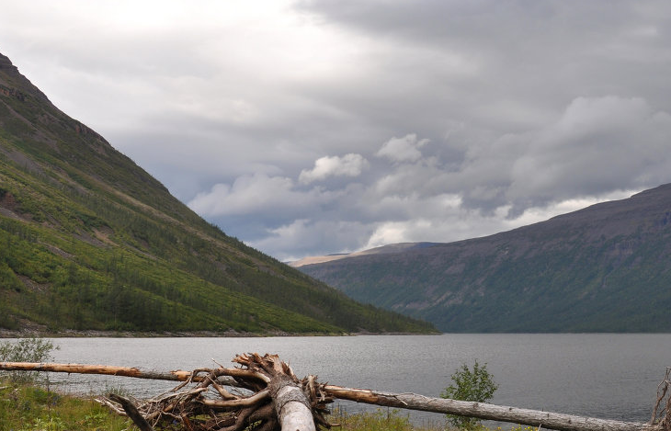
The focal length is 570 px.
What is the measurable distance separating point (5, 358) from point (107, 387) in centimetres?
871

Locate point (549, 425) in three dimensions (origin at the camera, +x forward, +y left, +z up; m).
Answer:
(11.74, -4.70, -4.65)

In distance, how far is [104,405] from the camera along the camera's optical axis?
1579 cm

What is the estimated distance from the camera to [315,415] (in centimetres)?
1191

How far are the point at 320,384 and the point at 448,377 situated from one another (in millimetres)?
60002

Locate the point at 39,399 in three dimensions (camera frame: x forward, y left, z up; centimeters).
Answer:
(1724, 837, -536)

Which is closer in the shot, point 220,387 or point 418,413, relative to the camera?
point 220,387

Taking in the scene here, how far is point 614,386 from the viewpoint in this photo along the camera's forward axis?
60.8 metres

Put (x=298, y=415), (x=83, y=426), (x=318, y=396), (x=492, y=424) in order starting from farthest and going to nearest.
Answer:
(x=492, y=424), (x=83, y=426), (x=318, y=396), (x=298, y=415)

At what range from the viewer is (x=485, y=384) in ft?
78.5

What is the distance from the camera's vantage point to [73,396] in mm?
20304

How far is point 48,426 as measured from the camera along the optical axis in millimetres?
12227

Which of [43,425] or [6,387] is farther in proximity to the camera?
[6,387]

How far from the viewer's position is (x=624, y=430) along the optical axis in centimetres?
1098

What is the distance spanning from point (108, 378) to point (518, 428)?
38.2 m

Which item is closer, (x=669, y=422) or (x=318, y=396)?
(x=669, y=422)

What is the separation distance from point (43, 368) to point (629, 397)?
5192 centimetres

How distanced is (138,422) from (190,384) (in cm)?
1064

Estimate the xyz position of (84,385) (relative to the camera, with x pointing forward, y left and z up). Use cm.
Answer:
(3516, 1462, -1020)

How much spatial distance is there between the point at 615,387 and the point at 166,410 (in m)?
60.7

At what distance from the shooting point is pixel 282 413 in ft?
34.0

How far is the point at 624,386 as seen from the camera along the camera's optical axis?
60583mm

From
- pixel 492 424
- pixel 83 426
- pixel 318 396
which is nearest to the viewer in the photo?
pixel 318 396
